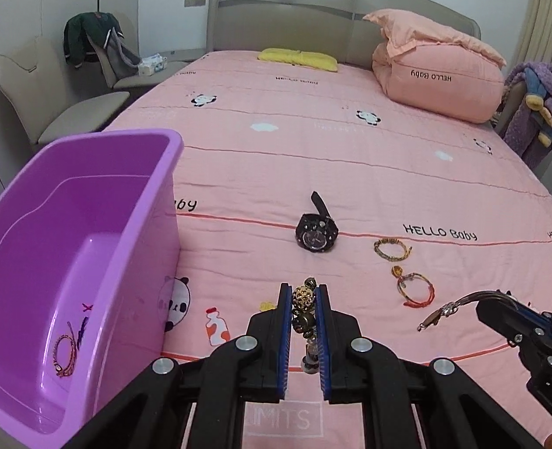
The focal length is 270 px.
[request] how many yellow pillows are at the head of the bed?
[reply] one
[request] Depth of the point at <276, 178> minus depth of the point at <353, 296> in mm?
[reply] 195
[request] Could you work out the distance between the black watch near <316, 234> and the pink bed near <346, 160> in mm?
[reply] 301
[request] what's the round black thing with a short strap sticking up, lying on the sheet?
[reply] a black watch
[request] Camera distance of the point at <268, 43> in mm?
[reply] 1461
[request] Range to the pink bed near <346, 160> in mm?
[reply] 640
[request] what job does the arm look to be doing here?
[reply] putting bracelets and other accessories into a purple bin
